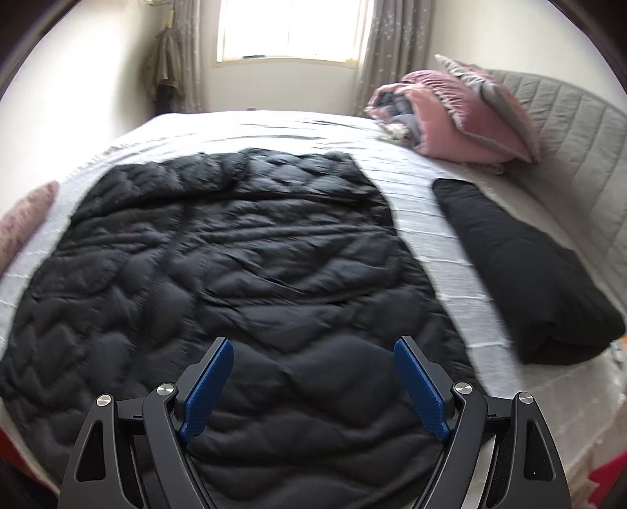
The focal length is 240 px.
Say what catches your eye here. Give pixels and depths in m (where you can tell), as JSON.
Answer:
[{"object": "window", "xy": [289, 31]}, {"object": "jacket", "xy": [234, 274], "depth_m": 0.220}, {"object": "grey headboard", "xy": [567, 129]}, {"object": "folded black garment", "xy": [525, 274]}]

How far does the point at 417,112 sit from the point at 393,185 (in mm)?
531

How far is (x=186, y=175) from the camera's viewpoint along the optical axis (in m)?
0.345

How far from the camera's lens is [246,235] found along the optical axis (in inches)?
11.37

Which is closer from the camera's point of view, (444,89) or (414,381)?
(414,381)

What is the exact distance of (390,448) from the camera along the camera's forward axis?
12.6 centimetres

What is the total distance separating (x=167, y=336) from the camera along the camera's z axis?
0.584ft

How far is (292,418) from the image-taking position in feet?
0.452

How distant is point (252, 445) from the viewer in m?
0.123

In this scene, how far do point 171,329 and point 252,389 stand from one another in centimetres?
9.5

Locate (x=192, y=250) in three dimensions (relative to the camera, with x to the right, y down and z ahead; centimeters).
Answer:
(-14.5, -2.8, 26.0)

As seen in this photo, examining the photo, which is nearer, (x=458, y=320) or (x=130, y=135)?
(x=458, y=320)

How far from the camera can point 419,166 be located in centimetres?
65.3

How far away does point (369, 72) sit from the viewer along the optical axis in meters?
1.612

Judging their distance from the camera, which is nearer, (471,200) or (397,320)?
(397,320)

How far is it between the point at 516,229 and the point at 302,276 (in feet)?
1.043

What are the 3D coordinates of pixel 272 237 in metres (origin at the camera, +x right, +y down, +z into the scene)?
(-0.052, -0.044, 0.290)

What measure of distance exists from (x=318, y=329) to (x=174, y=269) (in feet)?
0.551
